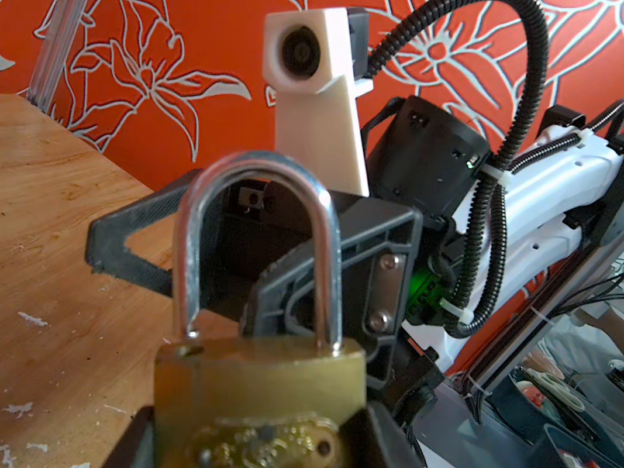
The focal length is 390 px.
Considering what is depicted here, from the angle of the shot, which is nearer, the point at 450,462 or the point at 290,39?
the point at 290,39

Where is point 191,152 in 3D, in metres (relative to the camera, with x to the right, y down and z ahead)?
(-0.246, -0.157, 0.764)

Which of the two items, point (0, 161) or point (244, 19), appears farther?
point (244, 19)

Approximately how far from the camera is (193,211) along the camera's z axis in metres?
0.088

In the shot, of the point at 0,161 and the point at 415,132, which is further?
the point at 0,161

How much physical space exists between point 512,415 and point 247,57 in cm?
79.2

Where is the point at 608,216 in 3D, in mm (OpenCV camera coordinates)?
(273, -18, 414)

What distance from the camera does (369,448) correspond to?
0.092 m

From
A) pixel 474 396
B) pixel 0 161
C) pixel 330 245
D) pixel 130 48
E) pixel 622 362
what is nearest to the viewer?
pixel 330 245

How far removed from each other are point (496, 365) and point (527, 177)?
51.1 centimetres

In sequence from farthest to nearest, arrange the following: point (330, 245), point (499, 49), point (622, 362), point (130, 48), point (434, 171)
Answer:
1. point (622, 362)
2. point (130, 48)
3. point (499, 49)
4. point (434, 171)
5. point (330, 245)

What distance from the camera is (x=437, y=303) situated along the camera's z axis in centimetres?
29.1

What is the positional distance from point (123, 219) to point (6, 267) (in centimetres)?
34.6

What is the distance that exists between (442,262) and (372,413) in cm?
21.0

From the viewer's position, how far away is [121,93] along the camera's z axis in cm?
74.7

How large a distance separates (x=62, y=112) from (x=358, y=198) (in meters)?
0.858

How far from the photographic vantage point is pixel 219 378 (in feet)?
0.269

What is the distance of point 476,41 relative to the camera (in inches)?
26.18

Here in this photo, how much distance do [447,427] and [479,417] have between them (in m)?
0.120

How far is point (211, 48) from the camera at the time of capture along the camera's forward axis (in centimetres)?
70.5

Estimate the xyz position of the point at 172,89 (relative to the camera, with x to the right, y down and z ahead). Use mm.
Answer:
(-279, -271, 733)

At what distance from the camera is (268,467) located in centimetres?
8.2

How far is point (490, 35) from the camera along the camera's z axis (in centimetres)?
66.1
